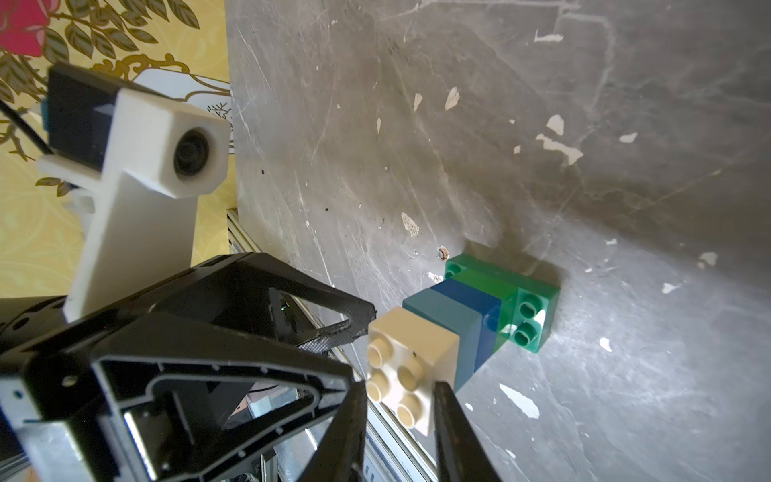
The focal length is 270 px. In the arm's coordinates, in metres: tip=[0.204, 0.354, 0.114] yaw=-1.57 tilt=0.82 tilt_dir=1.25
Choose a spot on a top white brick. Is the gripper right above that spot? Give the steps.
Top white brick: pixel (411, 354)
Going straight down, the gripper lands at: (478, 334)
Gap right in the image ≈ -0.002 m
Gap up in the image ≈ 0.011 m, after correcting for the viewing angle (in raw pixels, the point is below the landing spot)
Image right, in the arm's axes = (cos(yaw), sin(yaw)) = (cos(-1.57), sin(-1.57)) = (0.001, -1.000)
Image up, in the arm's axes = (-sin(yaw), cos(yaw)) = (1.000, 0.001)
Move = gap right × image right + gap up × image up = -0.002 × (0.001, -1.000) + 0.011 × (1.000, 0.001) = (0.011, 0.002) m
Goal = tip + move = (0.204, 0.354) + (0.011, 0.002) = (0.215, 0.356) m
Length of the move = √(0.011² + 0.002²) = 0.011 m
Lined up (within 0.02 m)? 0.011 < 0.02, so yes
